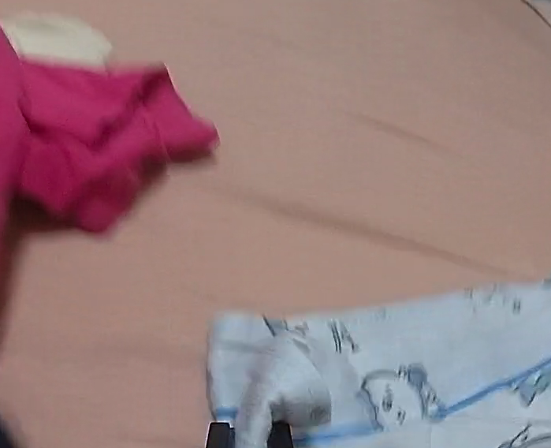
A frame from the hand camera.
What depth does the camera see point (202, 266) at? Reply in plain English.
0.19 m or so.
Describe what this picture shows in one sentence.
A bright pink piece of fabric and a pale blue-white cloth with cartoon-like animal prints lie on a peach-coloured sheet, with dark gripper tips at the bottom edge.
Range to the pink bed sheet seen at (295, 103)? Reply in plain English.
0.29 m from the camera.
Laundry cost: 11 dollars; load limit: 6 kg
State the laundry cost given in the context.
11 dollars
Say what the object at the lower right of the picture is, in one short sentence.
It is a pale cloth item with printed animal drawings and blue lines.
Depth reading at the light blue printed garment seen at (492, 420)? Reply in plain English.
Somewhere near 0.16 m.
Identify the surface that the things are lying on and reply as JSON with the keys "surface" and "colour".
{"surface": "fabric sheet", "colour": "peach"}
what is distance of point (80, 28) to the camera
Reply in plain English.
It's roughly 0.29 m from the lens.
